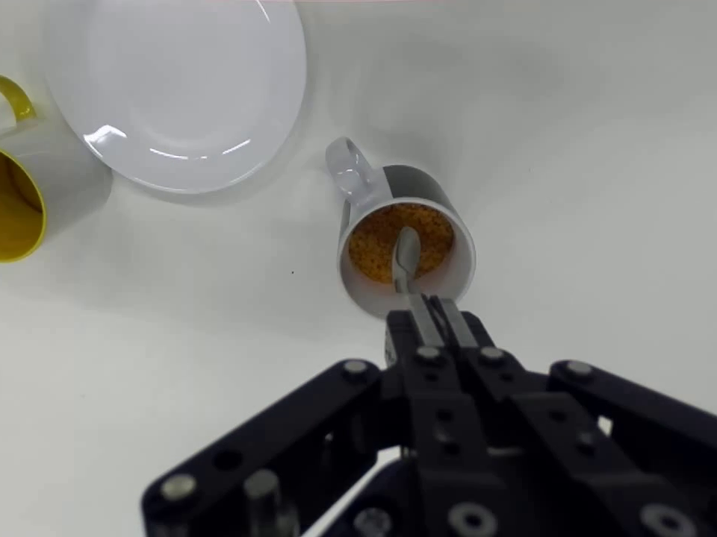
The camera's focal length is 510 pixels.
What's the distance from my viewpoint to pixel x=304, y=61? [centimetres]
35.4

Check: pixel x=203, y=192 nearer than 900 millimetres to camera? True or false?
true

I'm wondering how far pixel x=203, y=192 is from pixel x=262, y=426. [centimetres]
32.6

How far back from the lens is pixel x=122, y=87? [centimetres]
37.3

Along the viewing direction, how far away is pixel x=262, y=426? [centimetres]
9.7

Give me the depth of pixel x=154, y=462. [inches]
20.8

